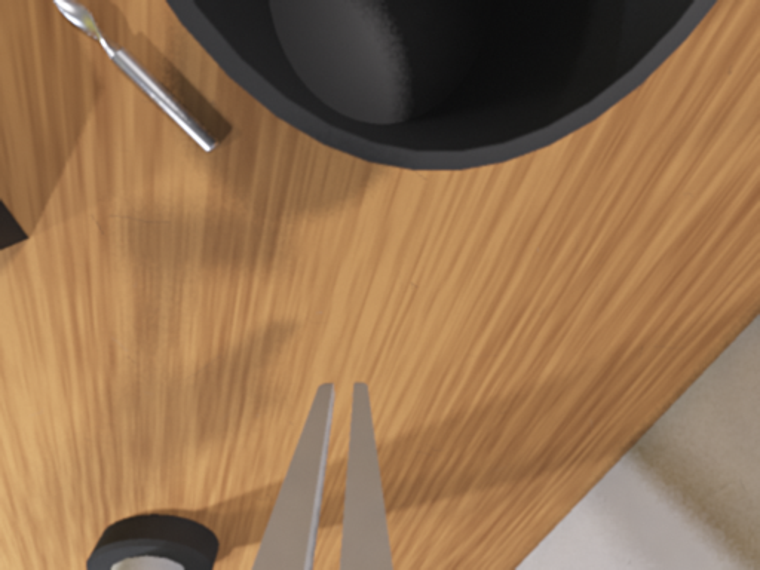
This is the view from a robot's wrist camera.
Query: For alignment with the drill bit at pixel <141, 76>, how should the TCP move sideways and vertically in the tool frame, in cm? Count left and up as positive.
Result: [7.6, 8.0]
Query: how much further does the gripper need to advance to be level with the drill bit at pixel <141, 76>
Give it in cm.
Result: 7.5
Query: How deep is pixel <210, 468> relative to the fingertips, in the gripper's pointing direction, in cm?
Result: 8.2
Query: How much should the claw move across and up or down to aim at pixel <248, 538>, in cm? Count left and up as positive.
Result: [10.0, -25.2]
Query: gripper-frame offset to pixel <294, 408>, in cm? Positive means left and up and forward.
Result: [4.4, -10.3, 8.6]
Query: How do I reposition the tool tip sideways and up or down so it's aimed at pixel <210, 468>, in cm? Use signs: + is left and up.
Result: [10.9, -15.6]
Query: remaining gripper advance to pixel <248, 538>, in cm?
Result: 8.3
